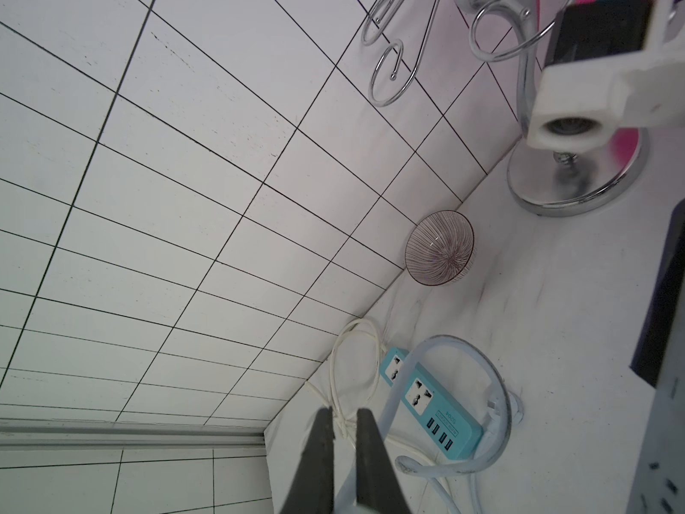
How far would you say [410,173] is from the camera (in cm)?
43.5

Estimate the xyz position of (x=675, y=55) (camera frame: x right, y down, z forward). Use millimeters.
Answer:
(113, -65, 99)

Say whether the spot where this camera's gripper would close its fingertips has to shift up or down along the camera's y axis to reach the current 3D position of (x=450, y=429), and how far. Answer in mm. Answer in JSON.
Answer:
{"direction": "down", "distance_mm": 144}

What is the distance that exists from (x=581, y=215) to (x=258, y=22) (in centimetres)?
41.3

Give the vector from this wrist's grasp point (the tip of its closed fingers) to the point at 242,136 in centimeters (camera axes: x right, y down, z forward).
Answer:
(-11.4, -18.0, 23.5)

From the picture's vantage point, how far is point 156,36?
0.260 m

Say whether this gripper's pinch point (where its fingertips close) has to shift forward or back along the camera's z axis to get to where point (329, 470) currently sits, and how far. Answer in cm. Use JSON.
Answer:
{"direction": "back", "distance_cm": 2.5}

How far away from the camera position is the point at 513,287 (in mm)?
380

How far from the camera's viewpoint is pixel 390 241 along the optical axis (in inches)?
19.62

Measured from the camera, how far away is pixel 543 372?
12.92 inches

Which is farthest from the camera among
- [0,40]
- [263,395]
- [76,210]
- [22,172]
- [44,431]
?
[263,395]

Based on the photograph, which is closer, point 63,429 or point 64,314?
point 64,314

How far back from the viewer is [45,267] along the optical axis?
33.6 cm

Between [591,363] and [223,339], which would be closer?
[591,363]

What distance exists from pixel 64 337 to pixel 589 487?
63.9 centimetres

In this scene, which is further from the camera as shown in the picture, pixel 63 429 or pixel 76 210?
pixel 63 429

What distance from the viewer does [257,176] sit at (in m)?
0.362

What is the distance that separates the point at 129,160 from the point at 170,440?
51.4 centimetres

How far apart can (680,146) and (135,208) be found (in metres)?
0.605

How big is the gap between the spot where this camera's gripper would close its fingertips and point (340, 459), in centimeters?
46.6

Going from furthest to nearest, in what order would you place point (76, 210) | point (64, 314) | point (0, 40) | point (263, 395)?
point (263, 395), point (64, 314), point (76, 210), point (0, 40)

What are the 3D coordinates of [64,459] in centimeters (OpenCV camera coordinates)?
(-44.8, 30.4, 45.7)

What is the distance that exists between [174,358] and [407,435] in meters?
0.393

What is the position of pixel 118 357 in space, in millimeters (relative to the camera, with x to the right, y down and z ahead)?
(-349, 147, 444)

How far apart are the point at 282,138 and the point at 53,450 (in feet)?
1.930

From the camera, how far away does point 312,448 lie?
0.247 feet

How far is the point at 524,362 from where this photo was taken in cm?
34.3
